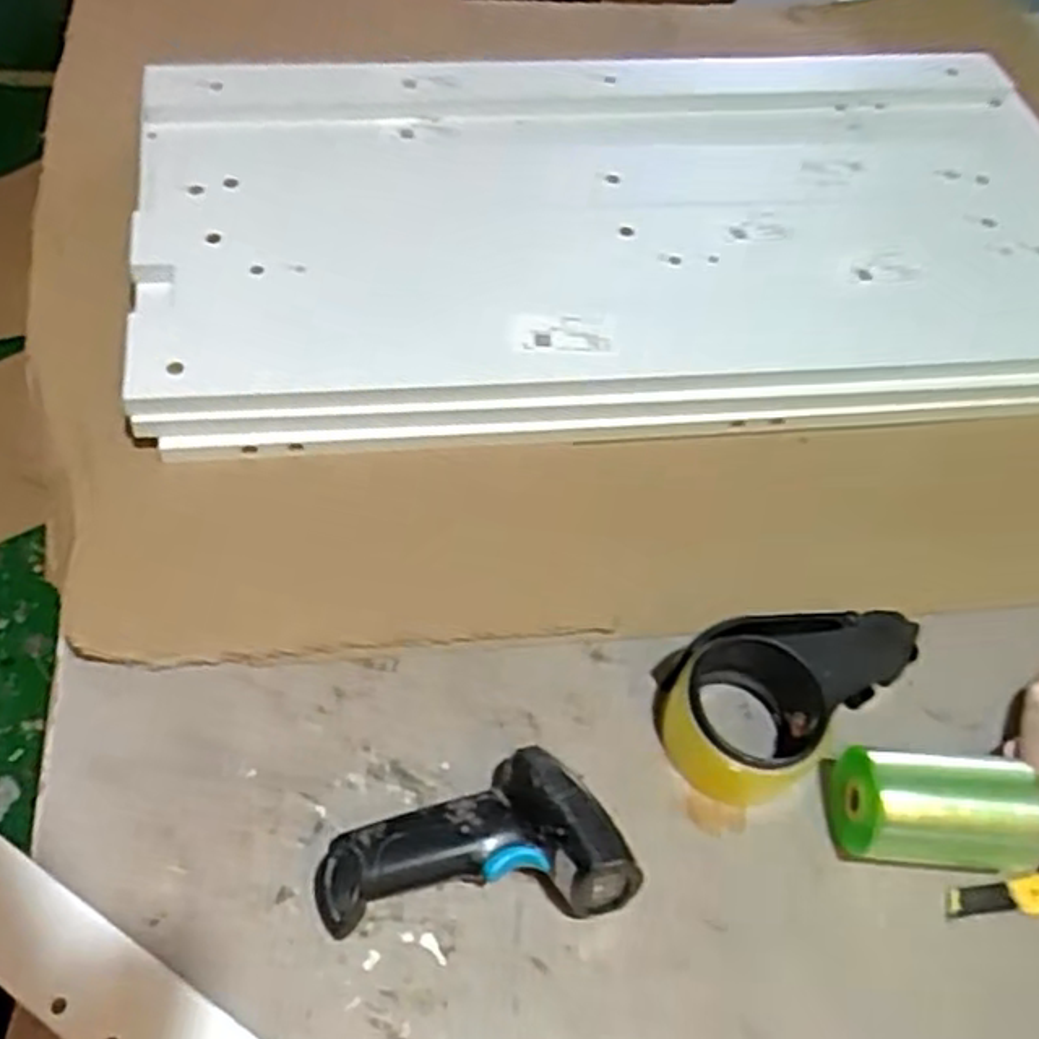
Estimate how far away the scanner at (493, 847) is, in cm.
51.5
